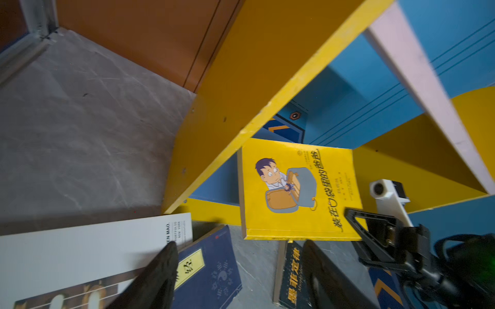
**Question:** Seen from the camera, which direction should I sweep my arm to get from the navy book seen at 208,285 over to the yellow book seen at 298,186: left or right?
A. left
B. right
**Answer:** B

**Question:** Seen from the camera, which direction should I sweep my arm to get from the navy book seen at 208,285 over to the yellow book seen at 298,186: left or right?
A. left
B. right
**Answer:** B

